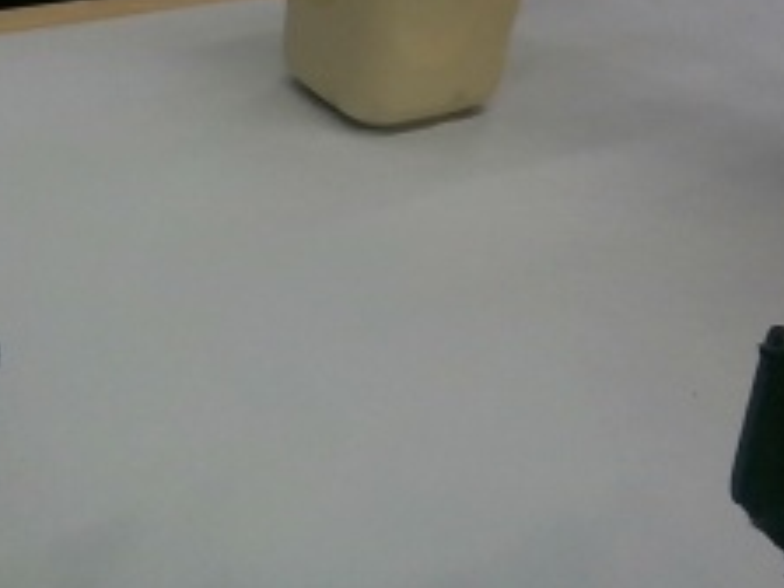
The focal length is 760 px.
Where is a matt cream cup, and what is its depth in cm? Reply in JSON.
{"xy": [407, 8], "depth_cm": 29.1}
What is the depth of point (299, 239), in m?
0.26
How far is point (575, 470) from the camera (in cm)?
19.1
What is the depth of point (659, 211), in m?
0.29
